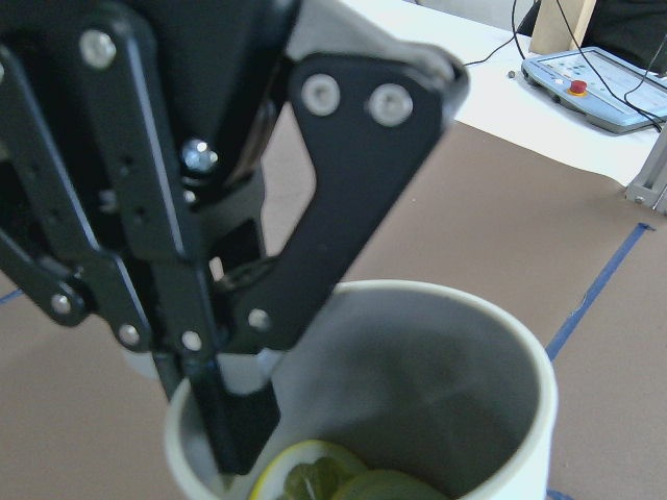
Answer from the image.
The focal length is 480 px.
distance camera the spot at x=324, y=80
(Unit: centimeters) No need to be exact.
8 cm
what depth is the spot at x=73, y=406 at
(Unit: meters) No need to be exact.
0.38 m
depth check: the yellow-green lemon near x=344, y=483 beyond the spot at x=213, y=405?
yep
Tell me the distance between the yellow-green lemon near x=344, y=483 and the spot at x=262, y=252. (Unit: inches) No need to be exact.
3 in
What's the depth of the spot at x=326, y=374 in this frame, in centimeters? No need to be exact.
15 cm
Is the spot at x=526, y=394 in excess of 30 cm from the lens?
nope
